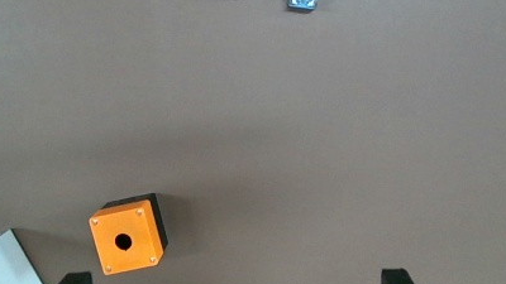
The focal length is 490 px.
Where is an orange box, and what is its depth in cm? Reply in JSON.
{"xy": [128, 229], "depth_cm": 61.2}
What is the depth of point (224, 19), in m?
0.641
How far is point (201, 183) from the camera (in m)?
0.667
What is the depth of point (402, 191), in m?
0.663
